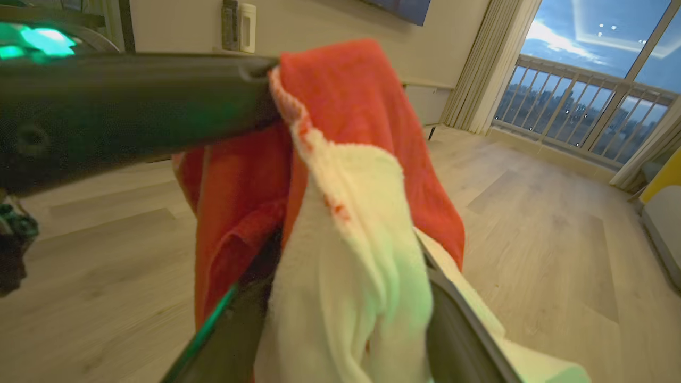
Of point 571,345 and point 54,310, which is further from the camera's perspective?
point 571,345

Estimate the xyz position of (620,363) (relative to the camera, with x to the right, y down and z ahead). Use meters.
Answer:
(0.885, 0.543, 0.783)

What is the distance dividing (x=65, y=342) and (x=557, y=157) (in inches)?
161.88

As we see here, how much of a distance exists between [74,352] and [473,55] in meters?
3.90

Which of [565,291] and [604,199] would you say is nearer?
[565,291]

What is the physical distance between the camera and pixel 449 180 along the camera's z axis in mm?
1827

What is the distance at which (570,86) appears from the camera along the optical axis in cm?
304.9

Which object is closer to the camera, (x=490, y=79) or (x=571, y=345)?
(x=571, y=345)

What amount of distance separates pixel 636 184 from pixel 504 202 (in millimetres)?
2242

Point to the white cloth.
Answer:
[351, 276]

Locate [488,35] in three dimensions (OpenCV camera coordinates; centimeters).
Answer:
(170.3, -178.5, 297.9)

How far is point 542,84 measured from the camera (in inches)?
125.47

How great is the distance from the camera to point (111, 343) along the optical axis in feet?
1.89

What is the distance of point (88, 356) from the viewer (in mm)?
542

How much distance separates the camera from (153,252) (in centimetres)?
81.7

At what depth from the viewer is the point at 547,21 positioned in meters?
2.96

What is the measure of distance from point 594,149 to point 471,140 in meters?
1.49

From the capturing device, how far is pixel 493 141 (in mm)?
3351
